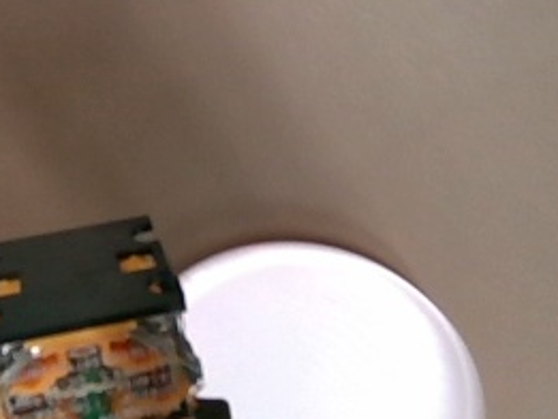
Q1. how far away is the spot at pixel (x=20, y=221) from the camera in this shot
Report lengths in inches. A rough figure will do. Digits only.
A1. 17

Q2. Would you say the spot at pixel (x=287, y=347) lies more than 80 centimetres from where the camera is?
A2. Nope

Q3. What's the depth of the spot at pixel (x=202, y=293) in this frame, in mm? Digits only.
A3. 443

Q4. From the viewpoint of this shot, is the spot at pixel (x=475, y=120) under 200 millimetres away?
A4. Nope

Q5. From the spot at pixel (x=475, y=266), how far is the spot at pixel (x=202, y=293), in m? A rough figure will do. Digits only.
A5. 0.14

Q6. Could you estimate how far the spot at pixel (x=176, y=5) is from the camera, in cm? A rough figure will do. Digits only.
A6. 41

